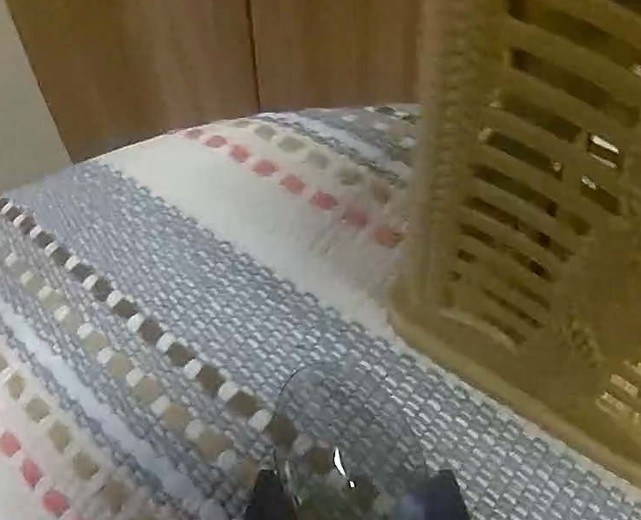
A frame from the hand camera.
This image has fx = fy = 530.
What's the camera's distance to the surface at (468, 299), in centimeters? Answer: Its depth is about 12.1cm.
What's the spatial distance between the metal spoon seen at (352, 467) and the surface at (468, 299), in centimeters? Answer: ~5.0cm
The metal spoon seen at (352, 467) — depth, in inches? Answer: Depth: 4.9in.
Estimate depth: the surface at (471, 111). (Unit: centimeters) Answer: Around 8.3cm.
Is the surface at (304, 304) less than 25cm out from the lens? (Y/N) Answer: Y
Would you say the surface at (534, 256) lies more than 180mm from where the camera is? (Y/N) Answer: N
